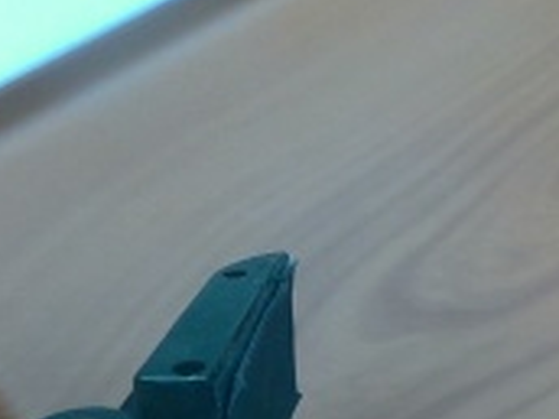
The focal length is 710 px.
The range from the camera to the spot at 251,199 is 208 mm.
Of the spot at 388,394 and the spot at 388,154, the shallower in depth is the spot at 388,394.
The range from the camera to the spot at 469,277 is 194 mm.
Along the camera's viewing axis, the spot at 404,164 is 213 mm out.
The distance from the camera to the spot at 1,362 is 187 mm.
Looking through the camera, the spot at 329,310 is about 191 mm away.
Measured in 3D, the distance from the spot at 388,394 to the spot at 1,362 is 97 mm.
